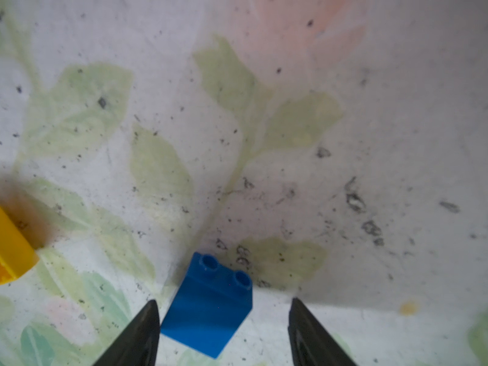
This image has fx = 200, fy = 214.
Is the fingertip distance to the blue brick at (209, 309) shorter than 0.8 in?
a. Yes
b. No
a

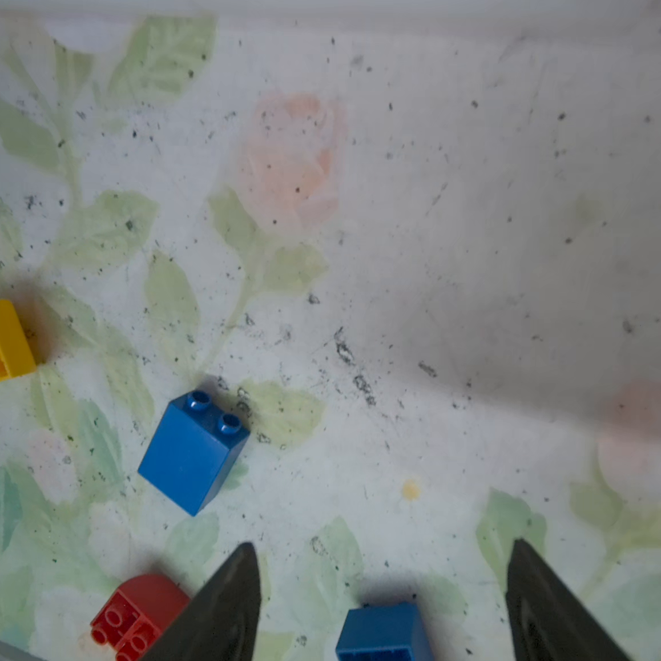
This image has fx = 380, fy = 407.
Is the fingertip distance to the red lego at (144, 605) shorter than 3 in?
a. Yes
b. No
b

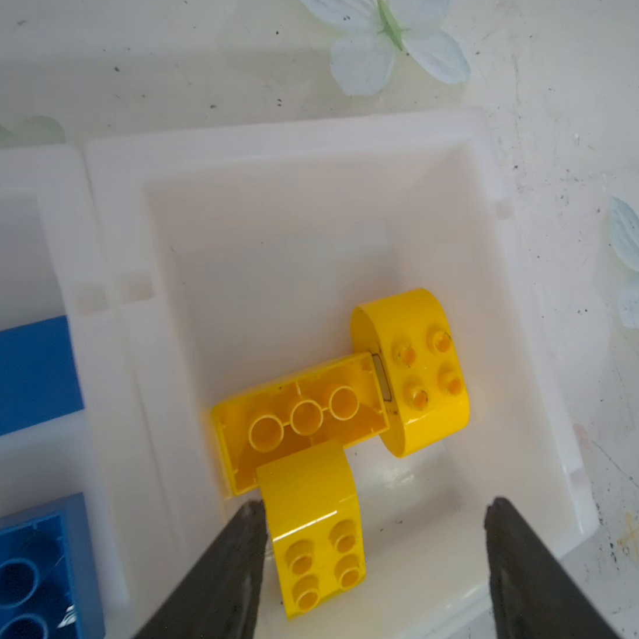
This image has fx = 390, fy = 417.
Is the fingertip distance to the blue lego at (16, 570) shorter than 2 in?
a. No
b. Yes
a

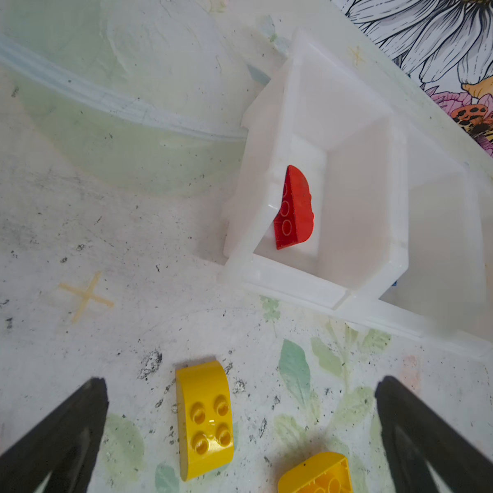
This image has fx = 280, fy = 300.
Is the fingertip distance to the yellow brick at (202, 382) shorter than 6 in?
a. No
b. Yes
b

